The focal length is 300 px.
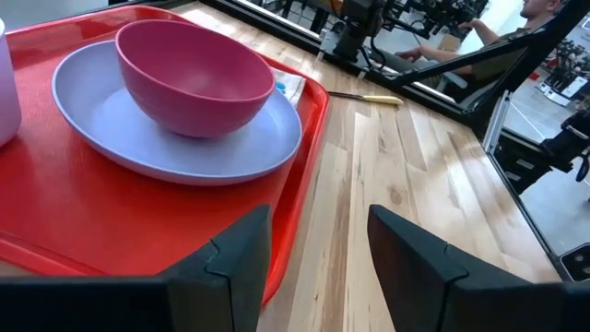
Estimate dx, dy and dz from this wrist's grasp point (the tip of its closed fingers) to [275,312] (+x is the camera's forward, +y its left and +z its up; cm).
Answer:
(11.5, 2.7, -8.9)

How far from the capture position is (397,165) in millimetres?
463

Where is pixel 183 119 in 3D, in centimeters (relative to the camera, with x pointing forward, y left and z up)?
(26.1, 9.9, 4.3)

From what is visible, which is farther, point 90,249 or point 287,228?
point 287,228

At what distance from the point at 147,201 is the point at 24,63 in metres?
0.23

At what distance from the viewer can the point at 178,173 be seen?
0.778ft

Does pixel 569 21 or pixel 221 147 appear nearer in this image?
pixel 221 147

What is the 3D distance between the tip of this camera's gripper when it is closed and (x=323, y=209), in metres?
0.22

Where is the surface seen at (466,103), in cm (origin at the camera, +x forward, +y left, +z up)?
(73.3, -41.8, 16.1)

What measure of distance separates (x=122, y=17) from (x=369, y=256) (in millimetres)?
492

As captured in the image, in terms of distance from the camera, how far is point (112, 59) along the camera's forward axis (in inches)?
13.56

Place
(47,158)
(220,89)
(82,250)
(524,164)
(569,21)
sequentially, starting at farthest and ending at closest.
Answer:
1. (524,164)
2. (569,21)
3. (220,89)
4. (47,158)
5. (82,250)

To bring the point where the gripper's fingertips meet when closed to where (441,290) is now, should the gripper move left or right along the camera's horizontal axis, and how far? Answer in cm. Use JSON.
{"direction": "right", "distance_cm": 2.0}

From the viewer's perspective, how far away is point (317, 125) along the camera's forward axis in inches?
16.41

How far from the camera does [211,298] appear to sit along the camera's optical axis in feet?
0.17

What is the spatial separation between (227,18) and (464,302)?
29.00 inches

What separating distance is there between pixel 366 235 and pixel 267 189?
11.7 cm

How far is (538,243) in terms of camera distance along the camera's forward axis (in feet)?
1.46

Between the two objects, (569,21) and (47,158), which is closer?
(47,158)

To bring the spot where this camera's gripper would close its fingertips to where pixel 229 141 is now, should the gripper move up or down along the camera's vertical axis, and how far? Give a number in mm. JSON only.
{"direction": "up", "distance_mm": 50}

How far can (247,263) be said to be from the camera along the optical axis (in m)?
0.07

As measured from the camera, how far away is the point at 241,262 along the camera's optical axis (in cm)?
6.6

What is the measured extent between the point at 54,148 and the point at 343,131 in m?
0.36

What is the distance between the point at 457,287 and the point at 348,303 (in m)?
0.22

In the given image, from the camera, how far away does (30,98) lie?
285 millimetres

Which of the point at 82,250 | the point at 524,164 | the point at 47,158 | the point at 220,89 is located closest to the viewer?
the point at 82,250

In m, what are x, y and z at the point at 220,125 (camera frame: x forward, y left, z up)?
(0.277, 0.071, 0.040)
